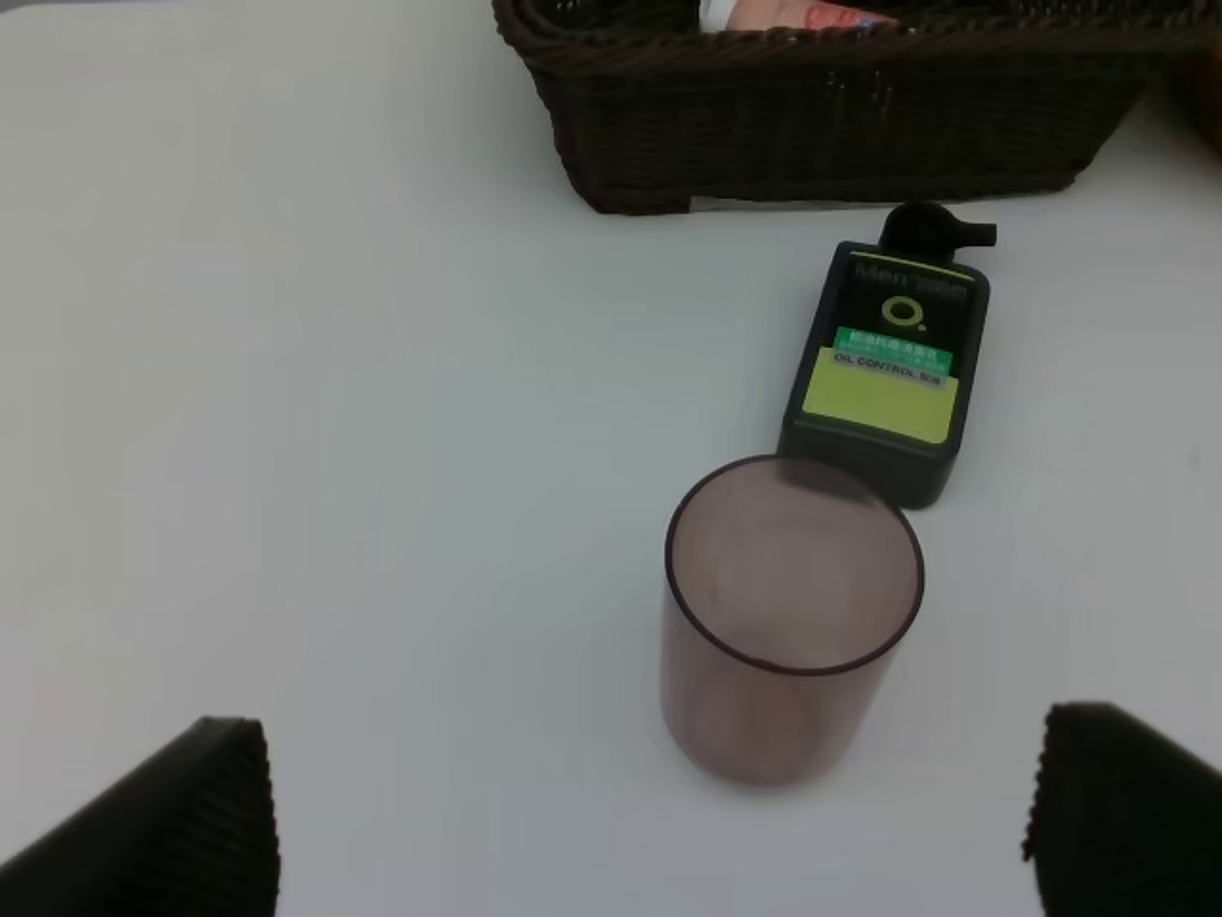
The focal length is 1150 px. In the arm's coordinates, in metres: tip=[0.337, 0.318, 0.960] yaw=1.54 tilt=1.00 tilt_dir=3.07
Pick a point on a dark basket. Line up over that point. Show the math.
Dark basket: pixel (978, 100)
Where the gripper would land: below the image
Error right in the image ≈ 0.160 m
Error up in the image ≈ 0.354 m
Image right, in the arm's axes = (cos(yaw), sin(yaw)) = (cos(1.54), sin(1.54)) = (0.031, 1.000)
Image up, in the arm's axes = (-sin(yaw), cos(yaw)) = (-1.000, 0.031)
Move = error right × image right + error up × image up = 0.160 × (0.031, 1.000) + 0.354 × (-1.000, 0.031) = (-0.349, 0.171) m
Target = tip + move = (0.337, 0.318) + (-0.349, 0.171) = (-0.012, 0.489) m
Distance to move = √((-0.349)² + 0.171²) = 0.389 m
Lined up before moving (within 0.02 m)? 0.389 ≥ 0.02, so no
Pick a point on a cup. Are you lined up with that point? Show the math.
Cup: pixel (795, 568)
Where the gripper would land: below the image
Error right in the image ≈ 0.064 m
Error up in the image ≈ 0.132 m
Image right, in the arm's axes = (cos(yaw), sin(yaw)) = (cos(1.54), sin(1.54)) = (0.031, 1.000)
Image up, in the arm's axes = (-sin(yaw), cos(yaw)) = (-1.000, 0.031)
Move = error right × image right + error up × image up = 0.064 × (0.031, 1.000) + 0.132 × (-1.000, 0.031) = (-0.130, 0.068) m
Target = tip + move = (0.337, 0.318) + (-0.130, 0.068) = (0.207, 0.386) m
Distance to move = √((-0.130)² + 0.068²) = 0.147 m
Lined up (within 0.02 m)? 0.147 ≥ 0.02, so no
